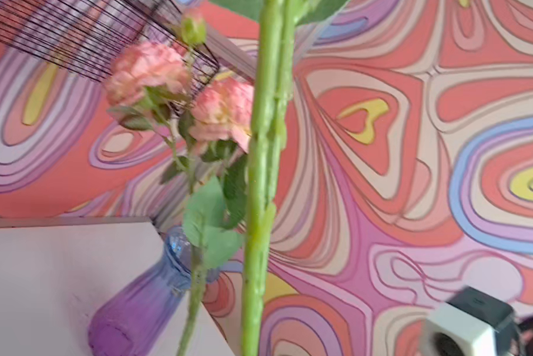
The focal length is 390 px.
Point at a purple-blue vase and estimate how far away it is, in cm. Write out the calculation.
Position in the image: (126, 326)
Opposite edges: (129, 283), (168, 319)
Apparent size = √((168 - 129)² + (319 - 283)²) = 53 px
Actual size ≈ 8.0 cm
Distance = focal length × actual size / apparent size = 390 × 8.0 / 53 = 58.9 cm
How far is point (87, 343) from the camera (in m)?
0.627
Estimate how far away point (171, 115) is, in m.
0.362
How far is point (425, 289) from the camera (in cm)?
74.8
